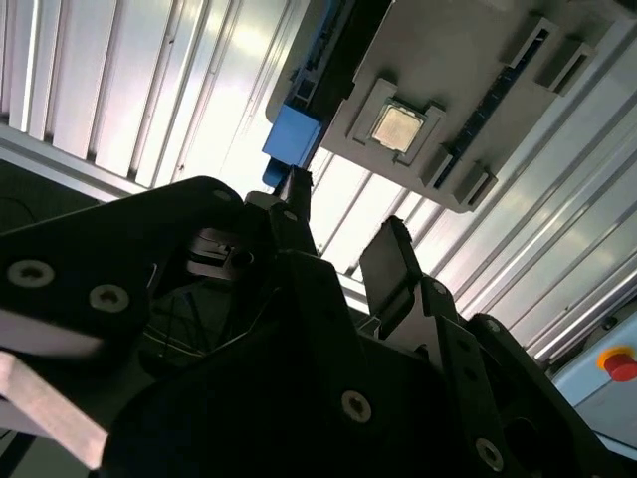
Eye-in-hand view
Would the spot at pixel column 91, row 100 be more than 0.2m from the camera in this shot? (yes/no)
Yes.

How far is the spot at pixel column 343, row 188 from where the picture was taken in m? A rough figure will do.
0.37m.

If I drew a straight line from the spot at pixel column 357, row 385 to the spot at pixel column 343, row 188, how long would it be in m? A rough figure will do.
0.31m.

